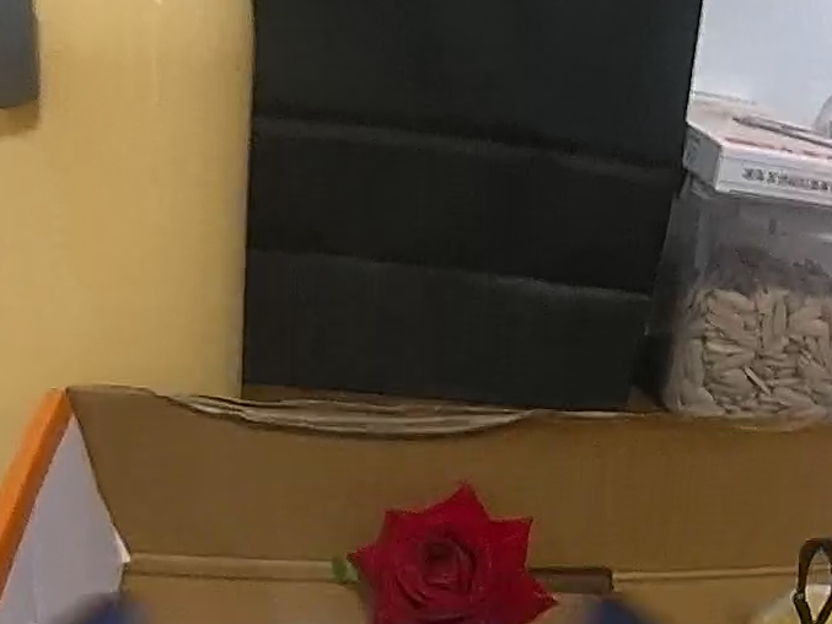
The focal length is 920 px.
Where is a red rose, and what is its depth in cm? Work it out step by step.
Location: (444, 566)
Opposite edges: (372, 588), (527, 546)
Apparent size = √((527 − 372)² + (588 − 546)²) = 161 px
Physical size ≈ 5.2 cm
Distance from the camera = focal length × physical size / apparent size = 920 × 5.2 / 161 = 29.7 cm
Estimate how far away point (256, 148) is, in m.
0.41
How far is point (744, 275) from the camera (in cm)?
41.4
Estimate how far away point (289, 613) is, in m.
0.29
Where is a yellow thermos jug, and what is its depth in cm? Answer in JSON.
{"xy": [62, 33], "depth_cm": 24.3}
